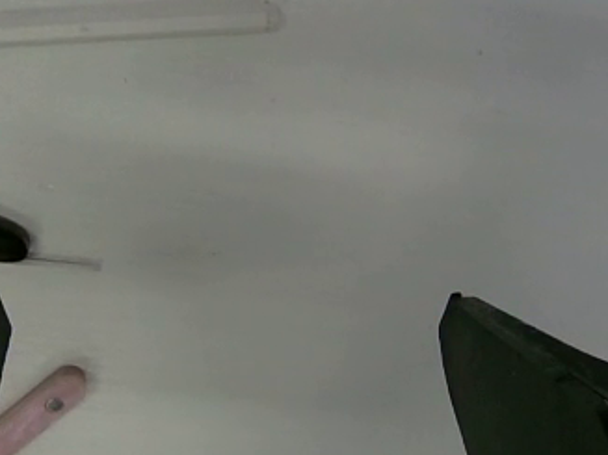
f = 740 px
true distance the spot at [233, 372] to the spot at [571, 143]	13.2 cm.
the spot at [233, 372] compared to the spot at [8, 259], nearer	The spot at [8, 259].
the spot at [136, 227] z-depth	21.5 cm.
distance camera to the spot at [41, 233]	20.7 cm.
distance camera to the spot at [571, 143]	24.0 cm.
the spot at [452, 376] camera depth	14.6 cm.
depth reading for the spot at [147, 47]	19.0 cm.
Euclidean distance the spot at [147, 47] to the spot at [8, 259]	7.3 cm.
